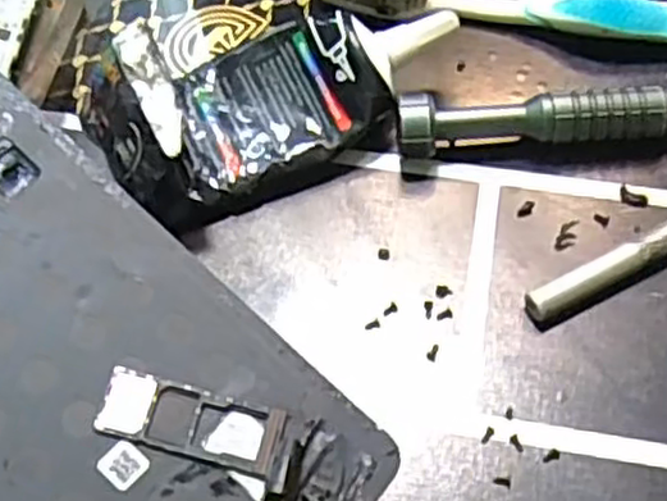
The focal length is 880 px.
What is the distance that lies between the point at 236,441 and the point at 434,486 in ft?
0.15

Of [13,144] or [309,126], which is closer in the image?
[13,144]

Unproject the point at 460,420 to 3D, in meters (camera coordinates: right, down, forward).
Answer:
(0.030, 0.040, 0.206)

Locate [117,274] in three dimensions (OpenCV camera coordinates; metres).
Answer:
(-0.051, 0.006, 0.209)

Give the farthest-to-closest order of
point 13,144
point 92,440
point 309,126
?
point 309,126 → point 13,144 → point 92,440

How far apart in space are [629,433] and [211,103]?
0.14 m

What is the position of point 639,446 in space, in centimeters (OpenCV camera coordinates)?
(7.0, 4.5, 20.1)

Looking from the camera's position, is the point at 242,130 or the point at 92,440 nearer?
the point at 92,440

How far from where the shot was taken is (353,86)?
23.3cm

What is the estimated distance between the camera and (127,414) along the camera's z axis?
19.5cm

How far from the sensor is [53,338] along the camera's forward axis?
0.655 feet

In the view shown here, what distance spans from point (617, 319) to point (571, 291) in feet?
0.05

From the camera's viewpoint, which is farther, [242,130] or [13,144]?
[242,130]

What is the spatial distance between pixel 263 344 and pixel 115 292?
3.6cm

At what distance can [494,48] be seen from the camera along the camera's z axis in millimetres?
265

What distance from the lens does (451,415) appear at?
206mm

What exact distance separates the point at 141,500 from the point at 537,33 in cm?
17.4

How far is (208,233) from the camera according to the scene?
0.774 ft

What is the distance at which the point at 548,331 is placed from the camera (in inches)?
8.51

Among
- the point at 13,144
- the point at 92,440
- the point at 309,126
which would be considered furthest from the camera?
the point at 309,126

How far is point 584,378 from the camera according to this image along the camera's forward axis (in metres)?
0.21

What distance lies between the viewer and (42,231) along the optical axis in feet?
0.69

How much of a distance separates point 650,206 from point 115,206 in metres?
0.14
